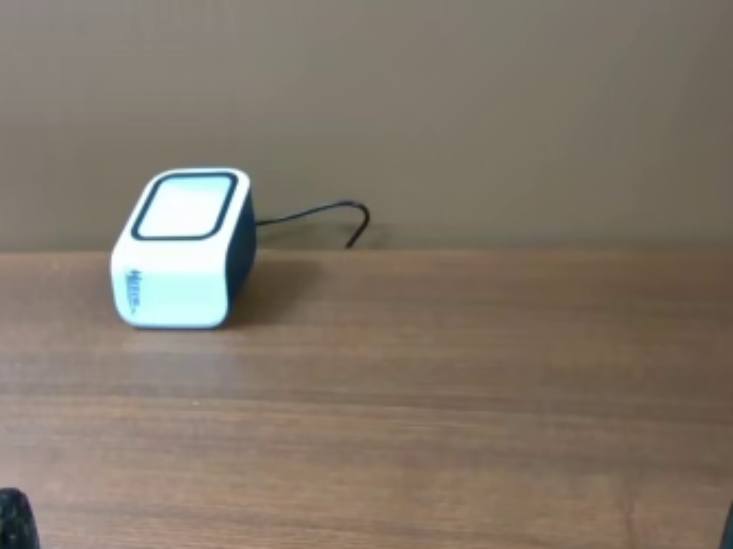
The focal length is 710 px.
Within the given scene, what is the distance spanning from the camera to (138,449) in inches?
16.06

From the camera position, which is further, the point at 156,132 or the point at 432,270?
the point at 156,132

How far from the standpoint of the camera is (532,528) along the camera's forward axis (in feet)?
1.093

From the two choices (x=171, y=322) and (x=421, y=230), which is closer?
(x=171, y=322)

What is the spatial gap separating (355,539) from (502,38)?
0.398m

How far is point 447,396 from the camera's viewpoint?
43.0 centimetres

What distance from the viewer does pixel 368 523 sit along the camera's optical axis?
344 millimetres

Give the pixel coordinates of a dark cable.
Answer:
[364, 211]

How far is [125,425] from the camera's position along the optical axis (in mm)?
430

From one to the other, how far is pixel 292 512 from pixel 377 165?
343mm

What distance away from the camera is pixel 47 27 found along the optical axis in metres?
0.611

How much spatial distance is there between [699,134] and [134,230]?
1.479 feet

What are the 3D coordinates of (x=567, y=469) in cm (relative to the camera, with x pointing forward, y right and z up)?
(36.7, 10.5, -10.1)

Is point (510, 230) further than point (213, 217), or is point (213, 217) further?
point (510, 230)

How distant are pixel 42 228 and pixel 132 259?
23.5cm

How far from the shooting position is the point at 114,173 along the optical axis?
0.662 metres

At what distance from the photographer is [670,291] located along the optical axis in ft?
1.725

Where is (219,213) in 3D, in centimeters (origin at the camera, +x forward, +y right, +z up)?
(54.2, -11.1, 4.7)
